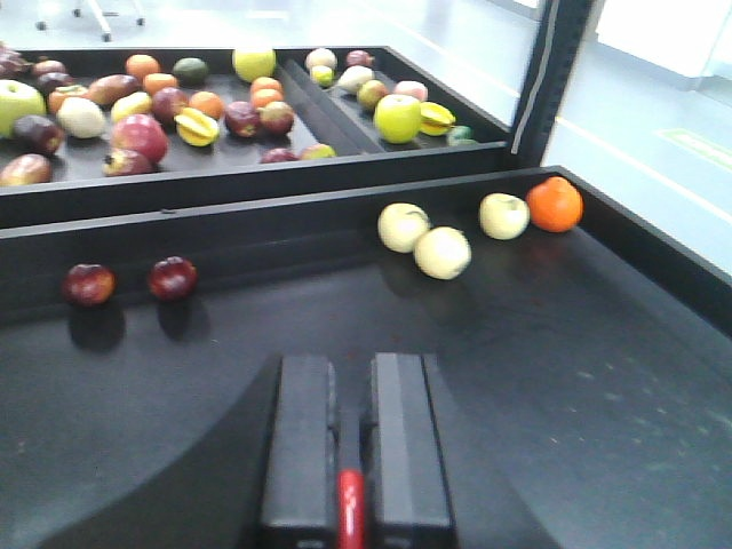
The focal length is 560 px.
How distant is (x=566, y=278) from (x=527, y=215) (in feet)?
0.408

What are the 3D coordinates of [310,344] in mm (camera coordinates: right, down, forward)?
(-53, 125, 735)

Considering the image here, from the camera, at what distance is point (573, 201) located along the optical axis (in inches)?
38.67

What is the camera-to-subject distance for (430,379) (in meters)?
0.107

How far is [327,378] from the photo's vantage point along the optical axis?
10.4 centimetres

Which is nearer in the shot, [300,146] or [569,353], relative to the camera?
[569,353]

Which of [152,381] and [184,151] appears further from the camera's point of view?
[184,151]

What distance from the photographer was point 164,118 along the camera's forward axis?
1214mm

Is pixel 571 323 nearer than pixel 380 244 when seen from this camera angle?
Yes

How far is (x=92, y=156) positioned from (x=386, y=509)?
116.4 centimetres

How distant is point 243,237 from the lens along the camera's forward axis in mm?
895

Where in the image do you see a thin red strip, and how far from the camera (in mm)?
(351, 508), 86 mm

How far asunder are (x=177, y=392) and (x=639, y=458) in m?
0.527

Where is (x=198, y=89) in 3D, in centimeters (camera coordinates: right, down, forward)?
(-39.1, -41.0, 144.7)

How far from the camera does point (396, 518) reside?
75 mm

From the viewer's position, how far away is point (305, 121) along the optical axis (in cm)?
132.5

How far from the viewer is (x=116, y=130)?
3.378 feet

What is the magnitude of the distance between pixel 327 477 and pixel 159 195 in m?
0.901
